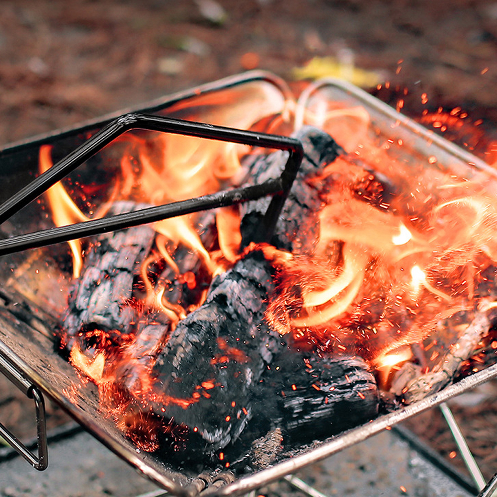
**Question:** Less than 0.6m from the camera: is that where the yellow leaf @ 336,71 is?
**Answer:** No

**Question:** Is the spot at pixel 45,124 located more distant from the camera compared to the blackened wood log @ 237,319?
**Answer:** Yes

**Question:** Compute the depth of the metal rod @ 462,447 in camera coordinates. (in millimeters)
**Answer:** 546

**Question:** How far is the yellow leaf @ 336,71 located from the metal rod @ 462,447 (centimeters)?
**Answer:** 53.2

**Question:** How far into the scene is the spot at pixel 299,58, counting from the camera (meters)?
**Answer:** 0.963

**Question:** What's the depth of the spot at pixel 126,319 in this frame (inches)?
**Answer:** 16.7

